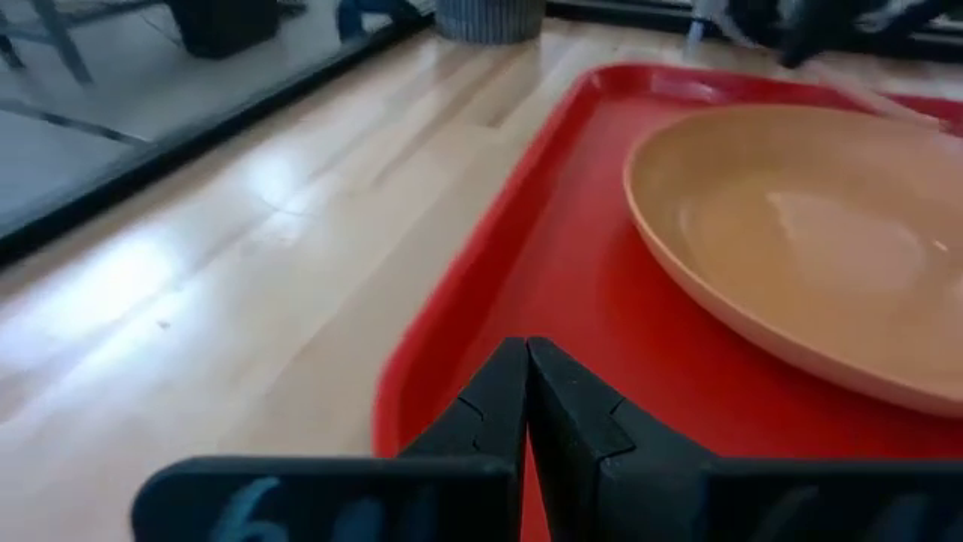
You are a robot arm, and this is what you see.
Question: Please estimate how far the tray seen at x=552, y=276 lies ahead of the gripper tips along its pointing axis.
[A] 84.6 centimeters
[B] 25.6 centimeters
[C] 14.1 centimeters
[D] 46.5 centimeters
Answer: [C]

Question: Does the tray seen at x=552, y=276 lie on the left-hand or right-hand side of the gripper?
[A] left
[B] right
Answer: [B]

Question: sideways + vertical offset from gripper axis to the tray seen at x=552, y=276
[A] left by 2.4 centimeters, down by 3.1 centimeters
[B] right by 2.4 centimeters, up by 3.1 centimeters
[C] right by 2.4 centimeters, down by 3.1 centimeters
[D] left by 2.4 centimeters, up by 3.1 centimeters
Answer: [C]

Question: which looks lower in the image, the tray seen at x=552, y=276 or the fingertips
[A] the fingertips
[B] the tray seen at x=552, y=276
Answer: [A]

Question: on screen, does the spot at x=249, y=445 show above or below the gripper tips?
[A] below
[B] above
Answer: [A]

